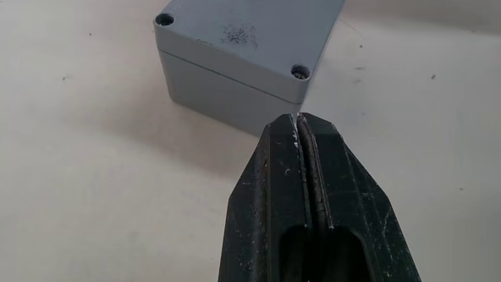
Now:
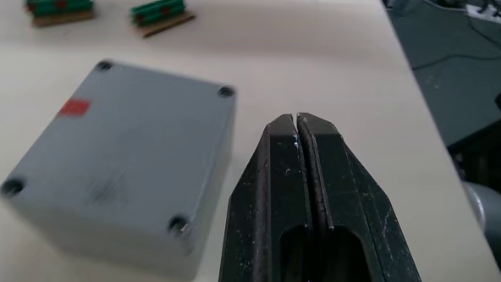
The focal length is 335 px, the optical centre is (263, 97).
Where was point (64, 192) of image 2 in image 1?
[205, 30]
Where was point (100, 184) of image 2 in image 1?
[233, 30]
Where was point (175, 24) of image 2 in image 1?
out of view
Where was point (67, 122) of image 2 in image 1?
out of view
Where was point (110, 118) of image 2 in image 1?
out of view
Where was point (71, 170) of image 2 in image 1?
[209, 16]
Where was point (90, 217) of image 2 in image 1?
[226, 51]
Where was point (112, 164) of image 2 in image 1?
[242, 19]
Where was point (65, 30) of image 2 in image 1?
out of view
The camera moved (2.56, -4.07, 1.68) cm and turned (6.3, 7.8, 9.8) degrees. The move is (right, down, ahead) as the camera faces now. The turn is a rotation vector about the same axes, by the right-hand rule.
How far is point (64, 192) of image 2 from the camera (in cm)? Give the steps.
Same point in image 1: (205, 30)
Lens distortion: small
Corrected for the turn = (205, 30) rotated by (-6.3, -7.8, -9.8) degrees = (150, 81)
Parallax in y = 81 - 192 = -111 px
Pixels from centre = 81 - 97 = -16 px
Depth = (focal length · move down - pixels from centre · move ahead) / parallax = (335 · (-4.07) - (-16) · 1.68) / (-111) = (-1363.45 - (-26.88)) / (-111) = -1336.57 / (-111) = 12.0 cm
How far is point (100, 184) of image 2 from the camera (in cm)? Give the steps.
Same point in image 1: (233, 30)
Lens distortion: small
Corrected for the turn = (233, 30) rotated by (-6.3, -7.8, -9.8) degrees = (179, 76)
Parallax in y = 76 - 184 = -108 px
Pixels from centre = 76 - 97 = -21 px
Depth = (focal length · move down - pixels from centre · move ahead) / parallax = (335 · (-4.07) - (-21) · 1.68) / (-108) = (-1363.45 - (-35.28)) / (-108) = -1328.17 / (-108) = 12.3 cm
